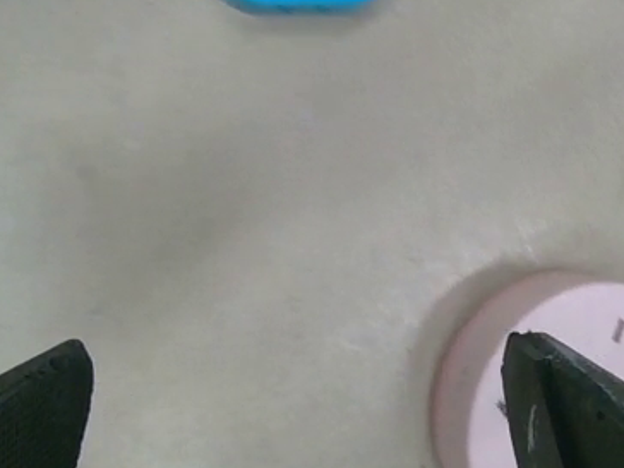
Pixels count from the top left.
Depth of the spot at pixel column 131, row 187 from the viewer, in mm? A rough figure will do. Use a full sentence.
The spot at pixel column 131, row 187 sits about 236 millimeters away.
Depth of the spot at pixel column 69, row 371 from the viewer, in mm? A rough figure will do. Use a full sentence.
The spot at pixel column 69, row 371 sits about 134 millimeters away.
Depth of the spot at pixel column 138, row 295 from the viewer, in mm? A rough figure will do. Use a full sentence.
The spot at pixel column 138, row 295 sits about 239 millimeters away.
Depth of the spot at pixel column 52, row 48 from the viewer, in mm? A rough figure will do. Use a full sentence.
The spot at pixel column 52, row 48 sits about 227 millimeters away.
Depth of the spot at pixel column 424, row 102 from the viewer, in mm? A rough figure will do. Use a full sentence.
The spot at pixel column 424, row 102 sits about 257 millimeters away.
